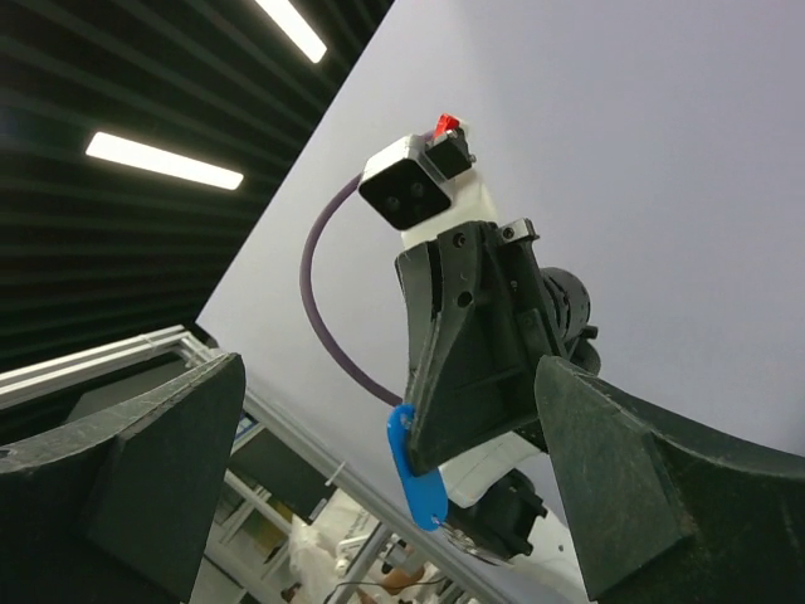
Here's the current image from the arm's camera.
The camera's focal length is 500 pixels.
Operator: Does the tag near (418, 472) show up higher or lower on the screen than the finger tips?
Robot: lower
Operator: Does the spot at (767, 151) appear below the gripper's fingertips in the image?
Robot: no
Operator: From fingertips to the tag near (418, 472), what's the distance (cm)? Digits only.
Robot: 5.9
